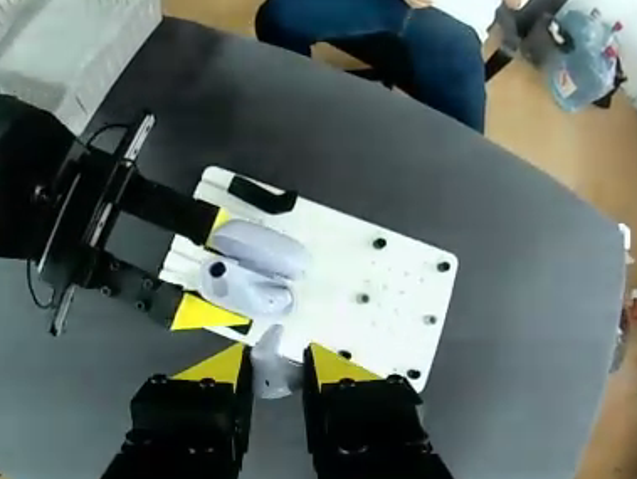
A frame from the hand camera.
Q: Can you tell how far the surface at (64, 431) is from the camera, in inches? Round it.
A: About 11 inches.
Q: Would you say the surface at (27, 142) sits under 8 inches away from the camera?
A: Yes.
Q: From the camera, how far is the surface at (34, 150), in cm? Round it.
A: About 11 centimetres.
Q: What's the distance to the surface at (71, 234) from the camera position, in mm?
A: About 149 millimetres.
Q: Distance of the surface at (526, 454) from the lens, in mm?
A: About 359 millimetres.
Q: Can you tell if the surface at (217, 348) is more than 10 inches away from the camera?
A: Yes.
